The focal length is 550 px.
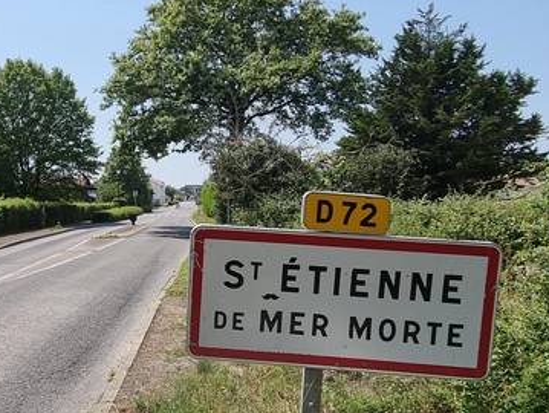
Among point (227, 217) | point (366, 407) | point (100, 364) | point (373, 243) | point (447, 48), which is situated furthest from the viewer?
point (447, 48)

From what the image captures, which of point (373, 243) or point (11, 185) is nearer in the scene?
point (373, 243)

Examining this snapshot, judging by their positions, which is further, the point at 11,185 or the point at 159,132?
the point at 11,185

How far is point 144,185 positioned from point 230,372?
73.7m

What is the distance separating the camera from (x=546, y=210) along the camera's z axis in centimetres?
450

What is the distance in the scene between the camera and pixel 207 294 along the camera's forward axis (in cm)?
249

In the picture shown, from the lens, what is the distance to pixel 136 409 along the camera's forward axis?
4.91 meters

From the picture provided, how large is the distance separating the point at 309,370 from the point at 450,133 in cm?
2588

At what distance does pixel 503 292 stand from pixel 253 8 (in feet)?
93.2

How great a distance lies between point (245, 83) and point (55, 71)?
27863 millimetres

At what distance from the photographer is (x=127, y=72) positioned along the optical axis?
101ft

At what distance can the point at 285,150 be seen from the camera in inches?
666

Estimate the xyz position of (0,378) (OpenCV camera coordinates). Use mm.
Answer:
(-3066, 1935, 5716)

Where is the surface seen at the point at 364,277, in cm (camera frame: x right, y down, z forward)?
(35, 30, 253)

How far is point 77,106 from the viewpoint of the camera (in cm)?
4850

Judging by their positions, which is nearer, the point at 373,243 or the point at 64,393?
the point at 373,243

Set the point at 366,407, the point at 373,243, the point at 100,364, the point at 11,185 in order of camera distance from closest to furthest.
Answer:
the point at 373,243 → the point at 366,407 → the point at 100,364 → the point at 11,185

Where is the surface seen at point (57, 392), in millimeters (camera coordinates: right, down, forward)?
(-2286, 1949, 5480)

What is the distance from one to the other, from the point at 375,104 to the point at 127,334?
24086 millimetres

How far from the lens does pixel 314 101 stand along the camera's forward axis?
3148 centimetres

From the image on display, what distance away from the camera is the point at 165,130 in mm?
30080

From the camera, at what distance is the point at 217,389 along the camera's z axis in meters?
5.16

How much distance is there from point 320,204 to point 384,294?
47 centimetres
